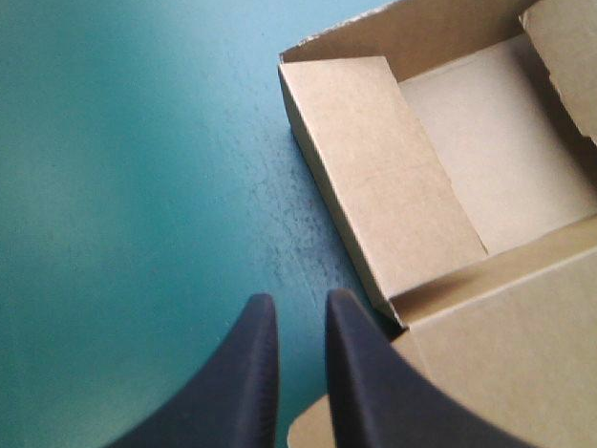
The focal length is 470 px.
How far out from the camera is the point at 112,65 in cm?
46.4

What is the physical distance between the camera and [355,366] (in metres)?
0.083

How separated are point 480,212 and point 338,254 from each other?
0.126m

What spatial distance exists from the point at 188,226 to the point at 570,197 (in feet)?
1.078

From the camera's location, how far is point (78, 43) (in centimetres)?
47.3

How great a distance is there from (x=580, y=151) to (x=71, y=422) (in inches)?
18.91

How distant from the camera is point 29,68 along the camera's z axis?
1.543 feet

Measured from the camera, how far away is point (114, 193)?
0.433m

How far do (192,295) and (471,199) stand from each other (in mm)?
253

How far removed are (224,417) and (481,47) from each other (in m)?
0.448

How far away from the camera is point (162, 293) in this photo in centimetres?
40.8

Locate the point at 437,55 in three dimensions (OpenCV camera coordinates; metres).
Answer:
(0.122, -0.148, 0.413)

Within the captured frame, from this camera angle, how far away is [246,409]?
0.071 m

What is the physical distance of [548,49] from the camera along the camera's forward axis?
1.237 feet

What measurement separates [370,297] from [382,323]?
0.028 meters

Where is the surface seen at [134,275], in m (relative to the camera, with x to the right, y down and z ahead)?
(-0.143, 0.045, 0.414)

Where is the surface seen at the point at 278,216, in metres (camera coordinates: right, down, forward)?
(-0.018, -0.007, 0.416)

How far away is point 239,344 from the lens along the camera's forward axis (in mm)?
91
